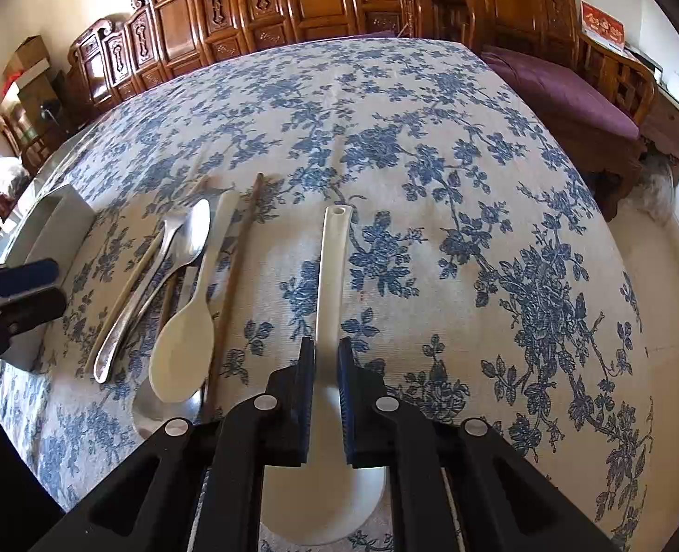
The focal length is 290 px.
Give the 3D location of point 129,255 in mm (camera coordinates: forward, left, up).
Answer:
(192, 174, 17)

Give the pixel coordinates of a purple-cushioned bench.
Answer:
(574, 93)

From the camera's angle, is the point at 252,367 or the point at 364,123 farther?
the point at 364,123

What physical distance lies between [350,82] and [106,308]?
362 mm

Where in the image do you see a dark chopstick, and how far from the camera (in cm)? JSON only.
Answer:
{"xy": [233, 269], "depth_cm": 16.9}

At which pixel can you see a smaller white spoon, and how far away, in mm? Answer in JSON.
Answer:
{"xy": [183, 349], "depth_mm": 128}

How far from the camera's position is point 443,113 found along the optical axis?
0.242m

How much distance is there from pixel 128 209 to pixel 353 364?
271 millimetres

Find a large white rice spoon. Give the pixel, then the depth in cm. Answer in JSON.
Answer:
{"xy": [331, 269], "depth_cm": 13.1}

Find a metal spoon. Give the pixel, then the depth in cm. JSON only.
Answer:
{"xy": [191, 244], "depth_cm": 16.9}

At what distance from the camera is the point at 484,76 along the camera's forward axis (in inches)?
11.94

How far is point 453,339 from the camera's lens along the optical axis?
13.1cm

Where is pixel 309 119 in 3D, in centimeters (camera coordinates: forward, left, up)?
(25.7, 2.9, 15.7)

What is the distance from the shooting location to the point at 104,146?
1.215ft

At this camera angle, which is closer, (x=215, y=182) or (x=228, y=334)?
(x=228, y=334)

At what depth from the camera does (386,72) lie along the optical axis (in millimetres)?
317

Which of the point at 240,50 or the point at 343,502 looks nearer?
the point at 343,502

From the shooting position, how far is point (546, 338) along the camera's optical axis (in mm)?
122

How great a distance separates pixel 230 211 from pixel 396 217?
4.48 inches

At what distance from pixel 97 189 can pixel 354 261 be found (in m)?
0.376

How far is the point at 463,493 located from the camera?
0.053 metres

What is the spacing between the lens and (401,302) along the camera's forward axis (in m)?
0.145
